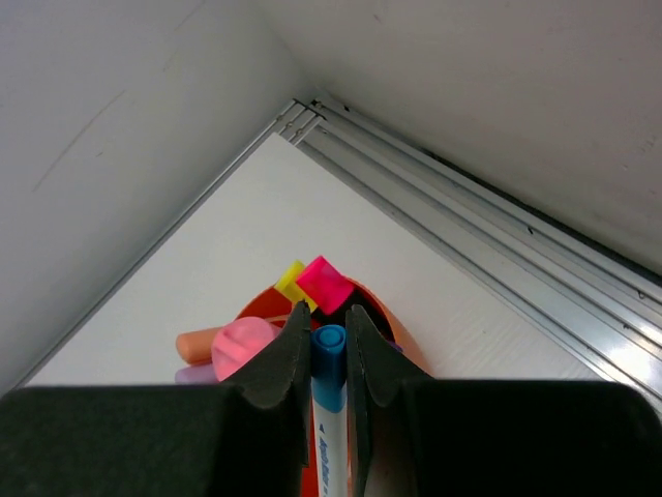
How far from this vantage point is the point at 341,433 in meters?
0.15

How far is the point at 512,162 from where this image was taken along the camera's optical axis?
1.143 feet

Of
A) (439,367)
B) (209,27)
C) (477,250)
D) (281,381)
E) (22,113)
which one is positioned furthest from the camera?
(209,27)

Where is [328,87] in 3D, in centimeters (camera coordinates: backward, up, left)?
(-56.6, 23.1, 1.4)

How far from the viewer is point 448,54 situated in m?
0.30

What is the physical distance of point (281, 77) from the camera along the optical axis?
608 millimetres

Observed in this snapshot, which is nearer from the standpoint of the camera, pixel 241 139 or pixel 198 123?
pixel 198 123

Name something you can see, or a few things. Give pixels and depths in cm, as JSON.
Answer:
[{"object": "blue-capped pen", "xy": [329, 351], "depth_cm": 13.1}]

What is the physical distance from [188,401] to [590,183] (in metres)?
0.33

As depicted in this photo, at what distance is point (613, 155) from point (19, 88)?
0.58 metres

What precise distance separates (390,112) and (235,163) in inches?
10.32

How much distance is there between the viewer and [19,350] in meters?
0.60

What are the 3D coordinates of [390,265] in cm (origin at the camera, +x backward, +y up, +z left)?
(-38.4, -1.1, -4.9)

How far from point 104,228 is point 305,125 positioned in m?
0.32

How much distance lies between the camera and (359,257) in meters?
0.40

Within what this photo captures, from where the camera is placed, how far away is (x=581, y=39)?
8.13 inches

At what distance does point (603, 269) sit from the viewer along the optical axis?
318 mm

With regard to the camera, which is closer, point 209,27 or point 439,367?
point 439,367
